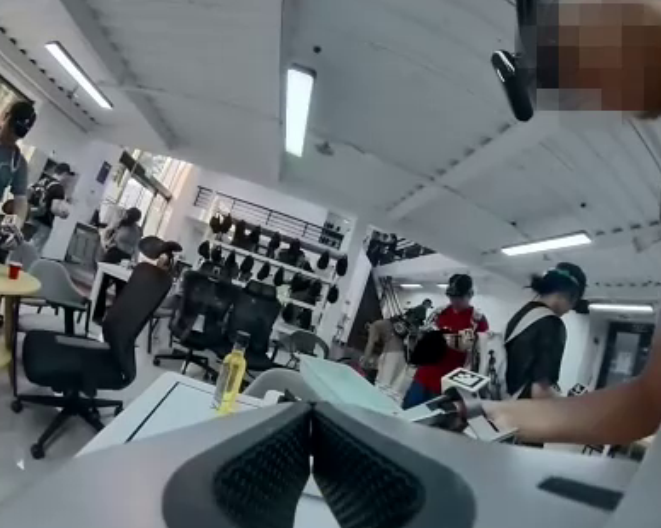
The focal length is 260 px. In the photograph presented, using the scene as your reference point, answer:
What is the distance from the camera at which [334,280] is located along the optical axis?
11.612 ft

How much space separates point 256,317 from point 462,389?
239.6cm

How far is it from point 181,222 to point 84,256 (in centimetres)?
203.5

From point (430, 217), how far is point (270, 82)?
295.4 cm

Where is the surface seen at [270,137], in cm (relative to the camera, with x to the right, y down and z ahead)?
(-74.0, -162.1, 303.6)

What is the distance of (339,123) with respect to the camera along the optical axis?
2534 mm

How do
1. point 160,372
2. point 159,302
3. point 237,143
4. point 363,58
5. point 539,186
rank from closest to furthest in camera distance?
point 159,302
point 363,58
point 160,372
point 539,186
point 237,143

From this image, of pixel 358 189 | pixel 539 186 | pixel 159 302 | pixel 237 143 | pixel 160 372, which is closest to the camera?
pixel 159 302

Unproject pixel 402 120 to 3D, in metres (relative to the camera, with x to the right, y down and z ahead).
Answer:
(0.689, -1.344, 2.229)

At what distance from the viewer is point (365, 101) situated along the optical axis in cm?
213.1

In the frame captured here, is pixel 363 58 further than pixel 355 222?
No

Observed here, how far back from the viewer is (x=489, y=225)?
349.6 centimetres

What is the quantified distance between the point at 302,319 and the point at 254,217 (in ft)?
8.045

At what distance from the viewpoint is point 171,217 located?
4.438 meters

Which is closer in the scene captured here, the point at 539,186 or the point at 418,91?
the point at 418,91

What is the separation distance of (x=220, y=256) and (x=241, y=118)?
176.7 centimetres

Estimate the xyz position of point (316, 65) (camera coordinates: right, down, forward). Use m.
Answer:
(-0.089, -1.643, 1.845)

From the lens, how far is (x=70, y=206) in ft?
10.785

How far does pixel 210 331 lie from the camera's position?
214.6cm

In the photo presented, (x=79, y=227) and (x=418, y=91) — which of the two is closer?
(x=418, y=91)

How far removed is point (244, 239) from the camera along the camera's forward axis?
3.339 metres

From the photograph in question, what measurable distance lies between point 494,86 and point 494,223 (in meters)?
2.303

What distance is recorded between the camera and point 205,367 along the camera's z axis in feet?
7.491
